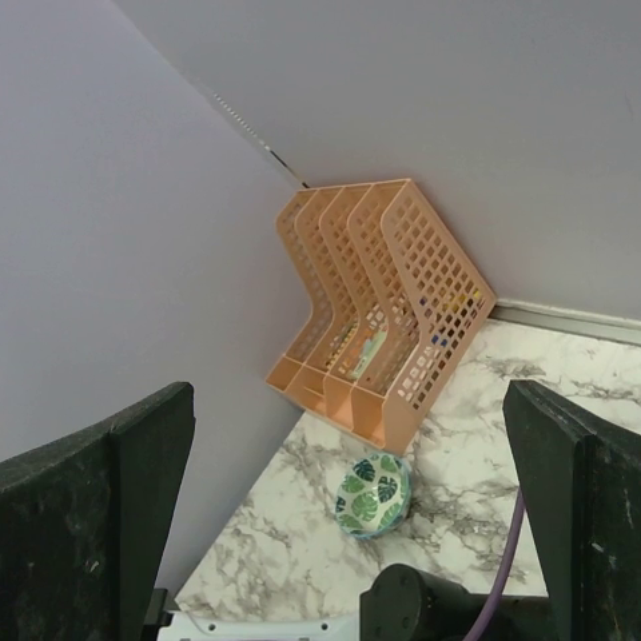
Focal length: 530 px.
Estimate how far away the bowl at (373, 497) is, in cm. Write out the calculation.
Physical size ≈ 11.1 cm
Edges: (372, 456), (372, 536)
Apparent size = 536 − 456 = 80 px
Depth = focal length × physical size ÷ apparent size = 530 × 11.1 ÷ 80 = 73.5 cm
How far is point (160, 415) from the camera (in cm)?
12.4
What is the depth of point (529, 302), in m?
0.841
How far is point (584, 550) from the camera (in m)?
0.097
